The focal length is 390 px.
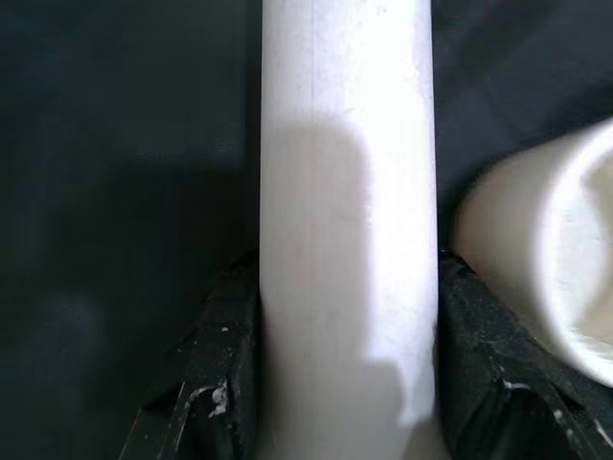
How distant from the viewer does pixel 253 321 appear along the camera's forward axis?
0.072 meters

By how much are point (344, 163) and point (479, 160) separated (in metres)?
0.070

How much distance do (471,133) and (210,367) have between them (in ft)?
0.340

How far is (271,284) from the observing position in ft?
0.246

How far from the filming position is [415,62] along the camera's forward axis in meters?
0.076

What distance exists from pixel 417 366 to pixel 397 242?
0.023 meters

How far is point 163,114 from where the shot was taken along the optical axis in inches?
4.58

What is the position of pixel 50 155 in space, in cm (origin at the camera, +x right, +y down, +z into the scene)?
(-7.7, -2.1, 11.5)

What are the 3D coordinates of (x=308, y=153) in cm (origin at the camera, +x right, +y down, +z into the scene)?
(0.0, -1.3, 7.2)

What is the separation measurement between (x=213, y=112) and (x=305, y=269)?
0.068 meters

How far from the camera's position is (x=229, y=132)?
11.6cm

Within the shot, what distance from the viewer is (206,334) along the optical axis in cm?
6.8

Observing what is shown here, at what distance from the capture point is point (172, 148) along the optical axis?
116 millimetres

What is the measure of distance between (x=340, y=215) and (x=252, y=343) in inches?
1.12

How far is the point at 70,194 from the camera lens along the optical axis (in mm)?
115

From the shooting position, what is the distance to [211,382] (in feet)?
0.198

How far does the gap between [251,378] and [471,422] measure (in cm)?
3.9

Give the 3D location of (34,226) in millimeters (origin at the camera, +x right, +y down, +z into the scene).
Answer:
(-81, 0, 114)
